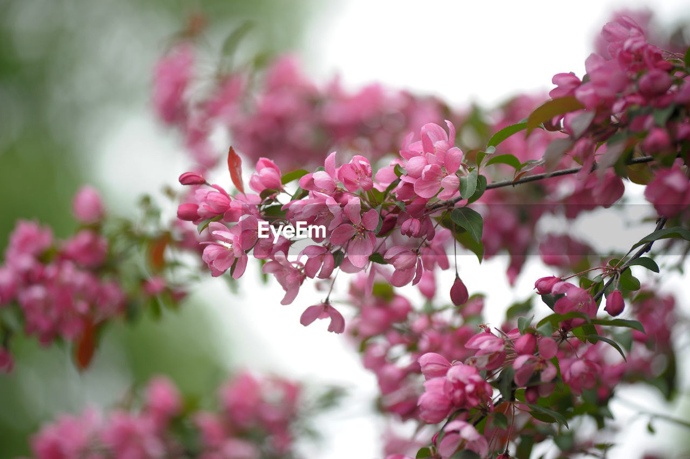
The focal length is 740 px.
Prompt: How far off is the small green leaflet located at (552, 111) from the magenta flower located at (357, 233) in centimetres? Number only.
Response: 12.1

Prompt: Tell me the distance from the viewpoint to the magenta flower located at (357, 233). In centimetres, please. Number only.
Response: 40.6

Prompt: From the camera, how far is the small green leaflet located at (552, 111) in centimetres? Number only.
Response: 38.3

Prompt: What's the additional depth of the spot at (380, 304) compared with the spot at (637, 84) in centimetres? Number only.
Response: 24.0

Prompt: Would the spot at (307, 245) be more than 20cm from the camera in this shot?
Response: Yep.

